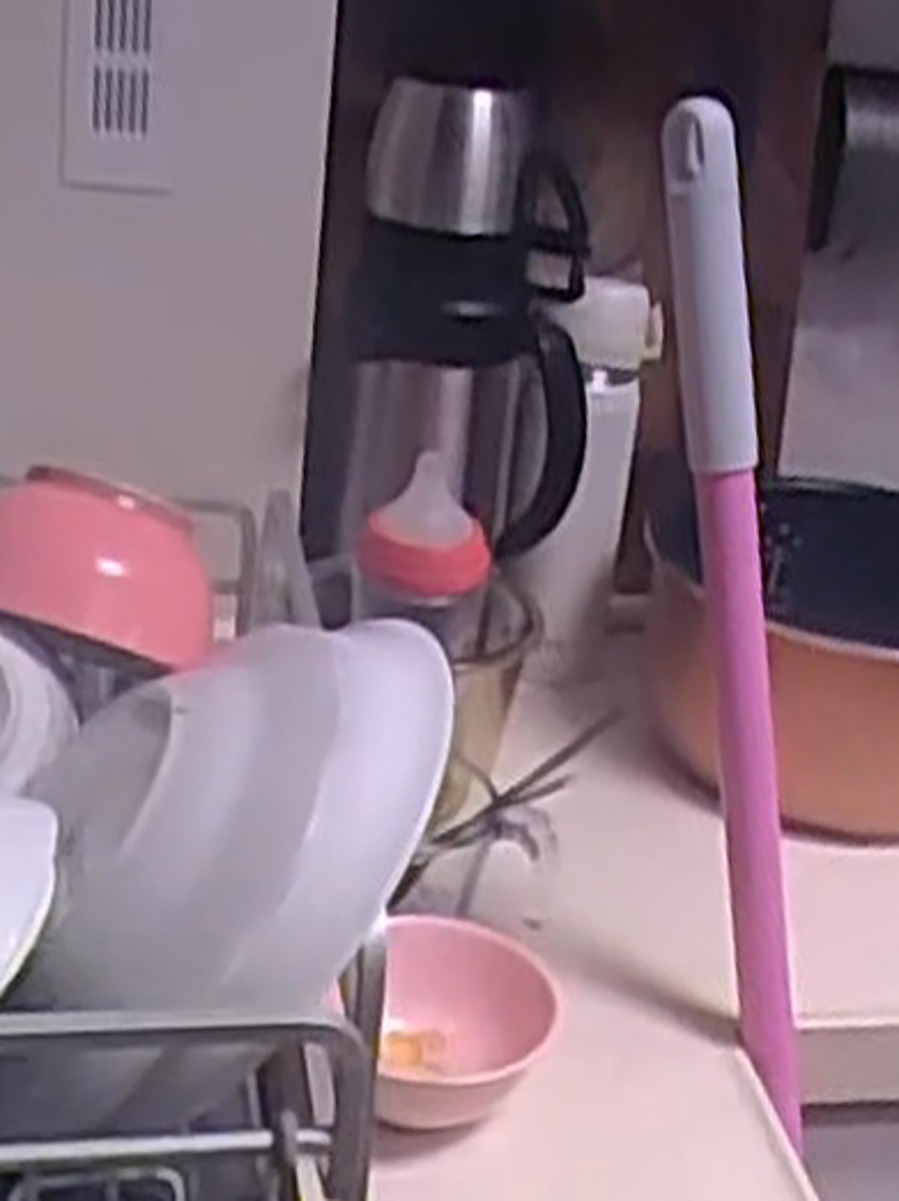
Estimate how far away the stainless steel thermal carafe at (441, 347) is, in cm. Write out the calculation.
Endpoints: (512, 90), (497, 560)
Actual size ≈ 24.2 cm
Size in pixels = √((512 - 497)² + (560 - 90)²) = 470 px
Focal length ≈ 1840 px
Depth = focal length × actual size / size in pixels = 1840 × 24.2 / 470 = 94.7 cm
